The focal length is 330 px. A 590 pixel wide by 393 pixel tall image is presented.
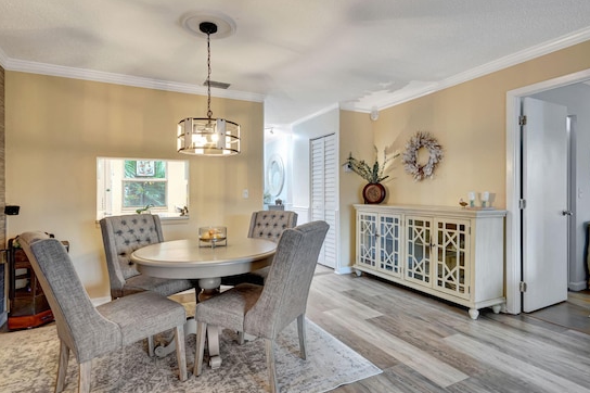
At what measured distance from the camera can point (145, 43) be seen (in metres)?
2.73

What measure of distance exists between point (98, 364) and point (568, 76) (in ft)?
13.9

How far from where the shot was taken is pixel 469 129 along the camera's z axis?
139 inches

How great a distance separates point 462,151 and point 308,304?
2.38 m

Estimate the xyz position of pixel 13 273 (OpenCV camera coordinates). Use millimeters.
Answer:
(-2389, 648, 2825)

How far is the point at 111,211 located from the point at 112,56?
179 centimetres

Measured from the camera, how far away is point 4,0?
7.03 ft

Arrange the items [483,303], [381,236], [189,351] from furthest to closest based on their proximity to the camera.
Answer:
[381,236]
[483,303]
[189,351]

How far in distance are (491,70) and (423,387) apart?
299cm

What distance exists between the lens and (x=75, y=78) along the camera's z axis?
3342 millimetres

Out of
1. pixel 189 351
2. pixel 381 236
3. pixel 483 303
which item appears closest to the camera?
pixel 189 351

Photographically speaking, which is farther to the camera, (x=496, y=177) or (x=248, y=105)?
(x=248, y=105)

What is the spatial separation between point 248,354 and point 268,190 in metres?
4.89

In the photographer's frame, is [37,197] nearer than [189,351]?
No

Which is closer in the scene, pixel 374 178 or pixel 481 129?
pixel 481 129

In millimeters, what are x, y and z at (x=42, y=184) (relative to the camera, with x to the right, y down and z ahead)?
(-2476, -125, 3246)

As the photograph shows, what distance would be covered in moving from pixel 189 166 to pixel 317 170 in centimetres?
215

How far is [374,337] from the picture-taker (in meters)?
2.67

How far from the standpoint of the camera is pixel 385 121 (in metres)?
4.71

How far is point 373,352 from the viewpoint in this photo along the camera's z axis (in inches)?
95.2

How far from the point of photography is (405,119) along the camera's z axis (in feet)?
14.3

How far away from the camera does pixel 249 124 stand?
4.19 metres

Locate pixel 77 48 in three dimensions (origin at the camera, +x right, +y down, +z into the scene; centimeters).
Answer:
(-188, -128, 283)
